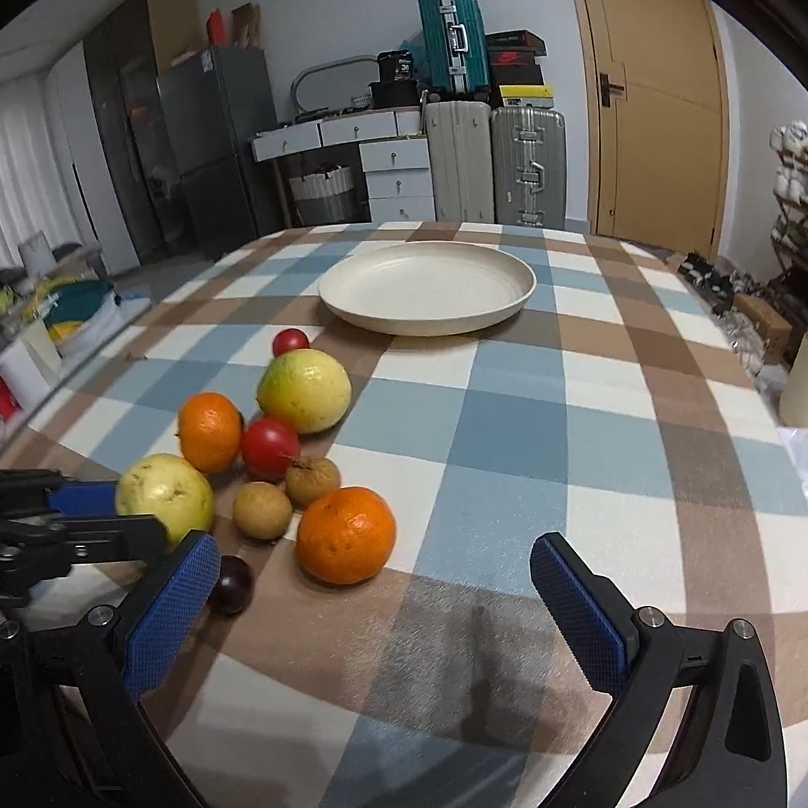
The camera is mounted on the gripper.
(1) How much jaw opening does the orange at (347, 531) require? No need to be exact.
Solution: approximately 4 centimetres
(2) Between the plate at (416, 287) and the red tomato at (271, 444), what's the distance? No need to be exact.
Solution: approximately 24 centimetres
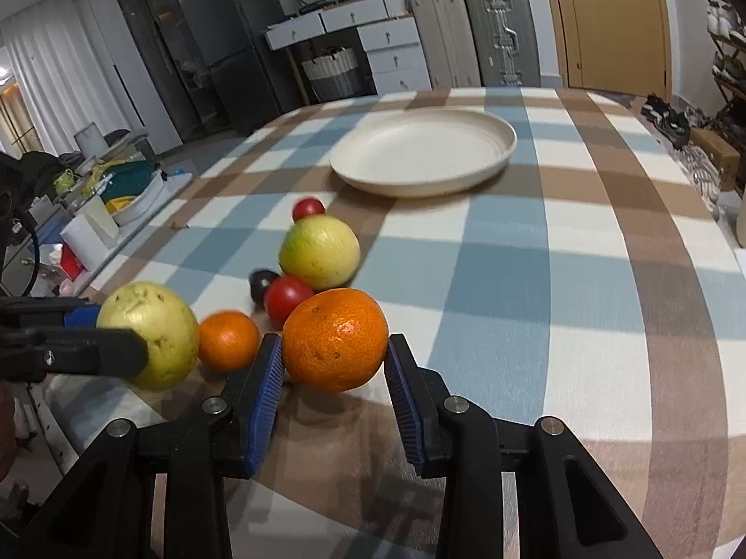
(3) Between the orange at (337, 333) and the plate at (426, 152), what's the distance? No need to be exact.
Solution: approximately 29 centimetres
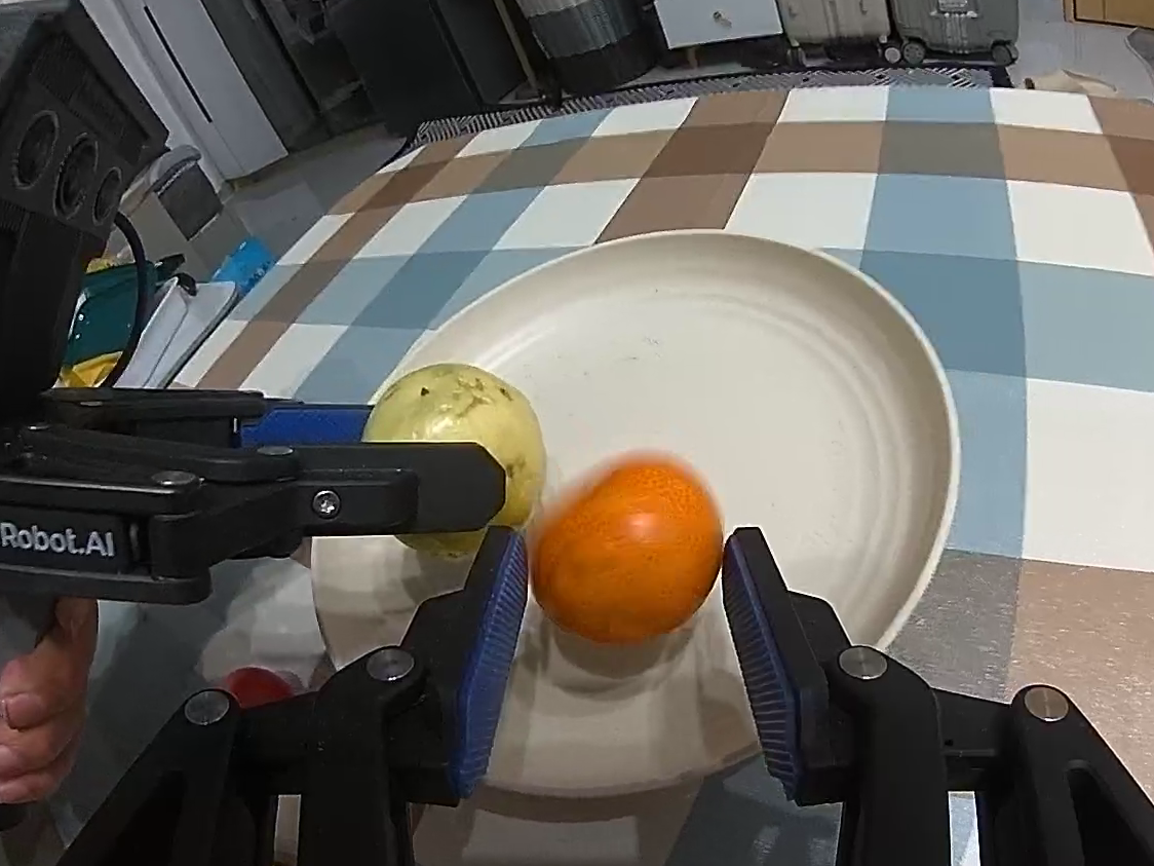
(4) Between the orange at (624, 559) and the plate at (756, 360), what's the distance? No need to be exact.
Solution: approximately 12 centimetres
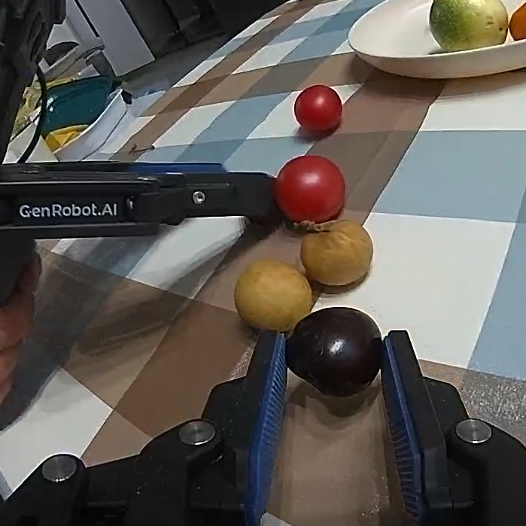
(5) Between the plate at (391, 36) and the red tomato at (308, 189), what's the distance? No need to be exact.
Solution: approximately 21 centimetres
